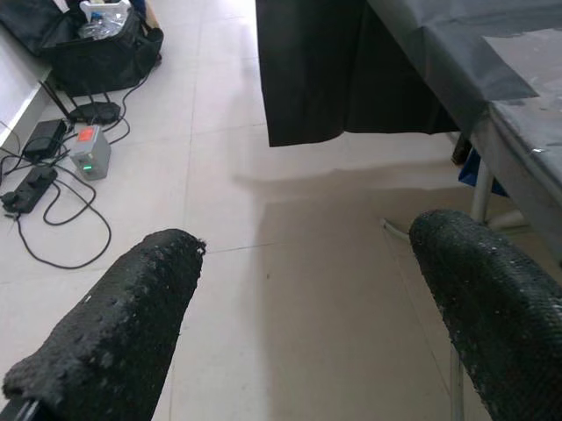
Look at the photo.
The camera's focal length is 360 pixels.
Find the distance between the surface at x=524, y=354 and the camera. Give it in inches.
2.4

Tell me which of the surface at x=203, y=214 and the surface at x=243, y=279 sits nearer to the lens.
surface at x=243, y=279

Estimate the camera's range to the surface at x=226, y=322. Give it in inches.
33.7

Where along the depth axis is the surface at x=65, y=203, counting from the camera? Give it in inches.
45.5

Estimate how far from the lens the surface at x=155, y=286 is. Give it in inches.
2.9

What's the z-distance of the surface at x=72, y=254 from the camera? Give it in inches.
39.9

